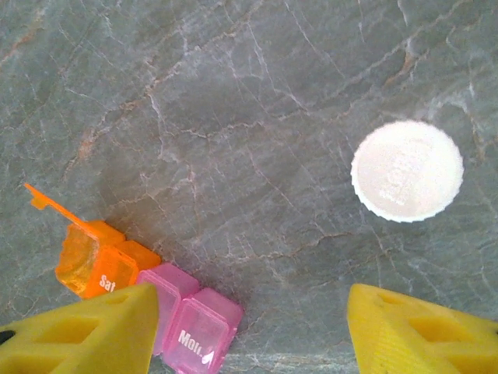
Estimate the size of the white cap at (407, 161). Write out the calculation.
Real size ≈ 4.0 cm
Endpoints: (407, 121), (407, 221)
Apparent size = 221 - 121 = 100 px
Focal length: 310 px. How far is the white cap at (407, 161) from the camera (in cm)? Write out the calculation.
Depth = focal length * real size / apparent size = 310 * 4.0 / 100 = 12.4 cm
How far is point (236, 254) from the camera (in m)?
0.164
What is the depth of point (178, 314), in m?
0.152
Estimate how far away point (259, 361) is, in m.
0.161
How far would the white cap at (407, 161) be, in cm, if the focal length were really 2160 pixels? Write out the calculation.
Depth = focal length * real size / apparent size = 2160 * 4.0 / 100 = 86.4 cm
